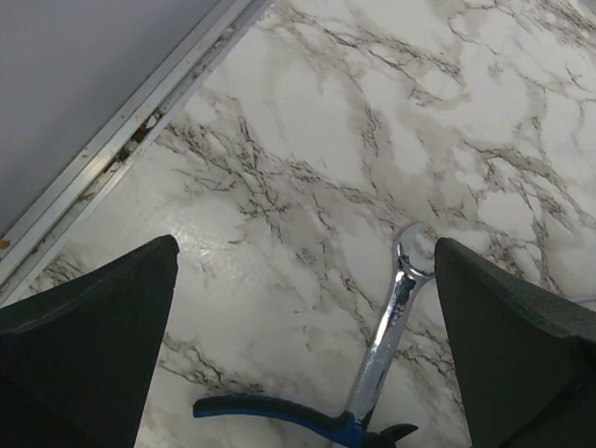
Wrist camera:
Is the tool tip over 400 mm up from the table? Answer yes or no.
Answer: No
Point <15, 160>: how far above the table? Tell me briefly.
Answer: Its height is 16 mm.
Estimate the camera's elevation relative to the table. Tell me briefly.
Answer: The camera is at 330 mm.
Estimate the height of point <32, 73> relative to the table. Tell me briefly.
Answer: Its height is 61 mm.
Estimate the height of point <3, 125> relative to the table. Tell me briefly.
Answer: It's 47 mm up.
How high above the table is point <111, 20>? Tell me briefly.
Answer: It's 46 mm up.
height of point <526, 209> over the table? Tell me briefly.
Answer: Its height is 0 mm.
